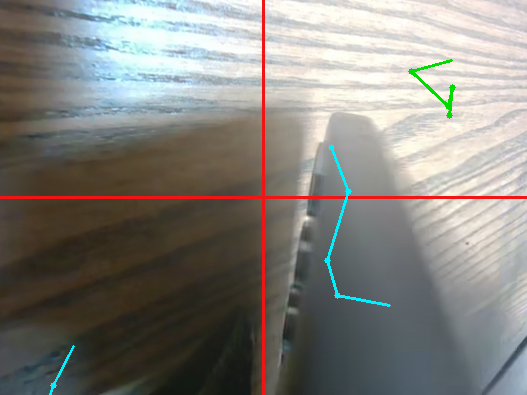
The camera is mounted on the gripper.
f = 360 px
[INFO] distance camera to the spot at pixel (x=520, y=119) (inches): 6.1
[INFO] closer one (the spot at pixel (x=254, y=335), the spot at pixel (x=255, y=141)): spot at pixel (x=255, y=141)
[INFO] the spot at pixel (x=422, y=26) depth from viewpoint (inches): 3.8
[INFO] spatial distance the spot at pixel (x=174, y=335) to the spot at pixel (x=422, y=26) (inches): 4.2
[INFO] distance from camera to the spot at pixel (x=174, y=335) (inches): 3.4
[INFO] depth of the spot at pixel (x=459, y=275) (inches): 6.9
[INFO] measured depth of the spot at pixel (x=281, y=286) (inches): 4.0
